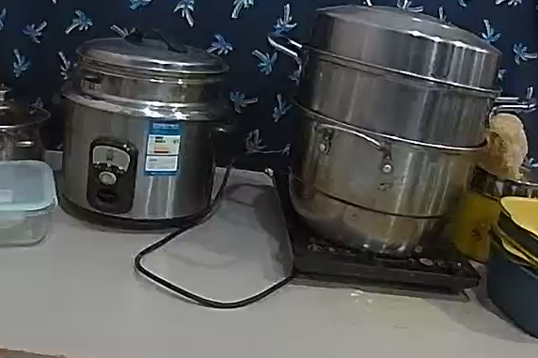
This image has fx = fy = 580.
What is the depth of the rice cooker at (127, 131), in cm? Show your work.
Real size ≈ 22.0 cm
Edges: (65, 130), (217, 133)
Size in the image = sqrt((217 - 65)^2 + (133 - 130)^2) = 152 px
Depth = focal length * real size / size in the image = 580 * 22.0 / 152 = 83.9 cm
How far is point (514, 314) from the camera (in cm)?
75.0
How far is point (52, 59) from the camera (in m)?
1.014
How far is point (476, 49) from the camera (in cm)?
66.6
